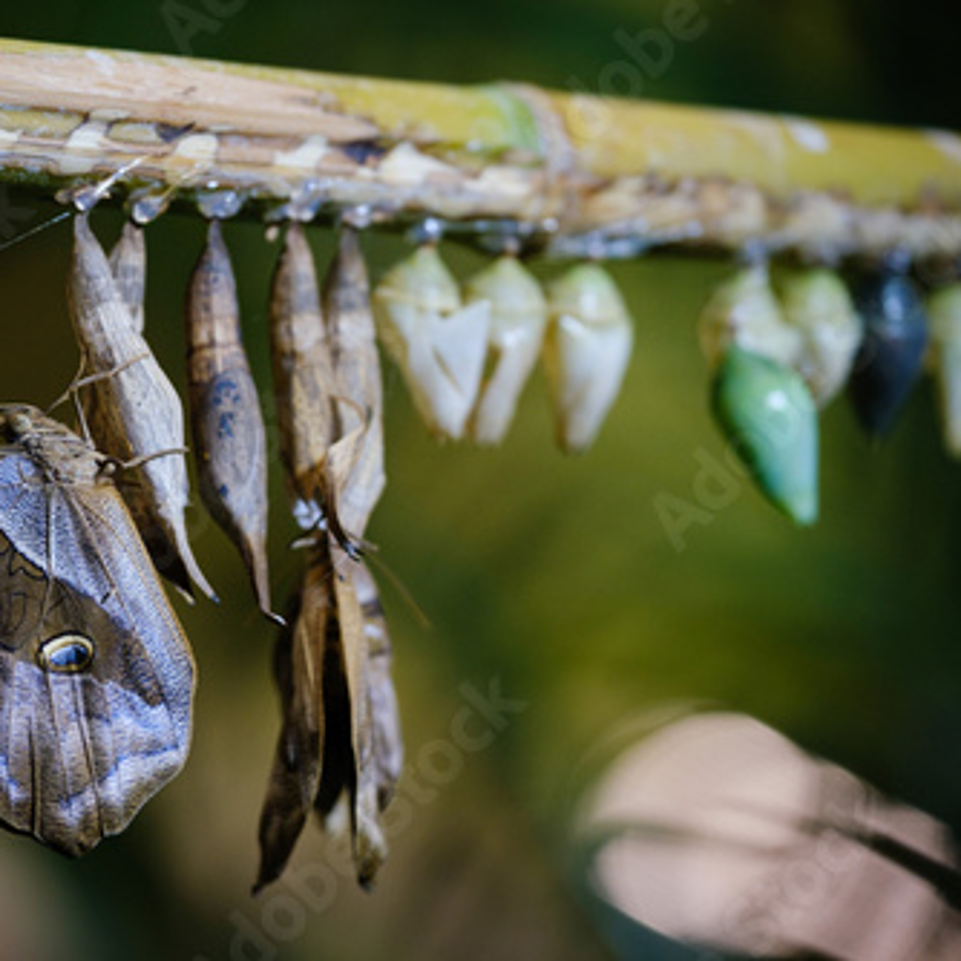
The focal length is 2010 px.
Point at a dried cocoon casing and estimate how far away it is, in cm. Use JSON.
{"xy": [225, 412], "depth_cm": 27.6}
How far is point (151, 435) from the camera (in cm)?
27.0
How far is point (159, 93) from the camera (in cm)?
27.3
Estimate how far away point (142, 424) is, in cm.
27.0
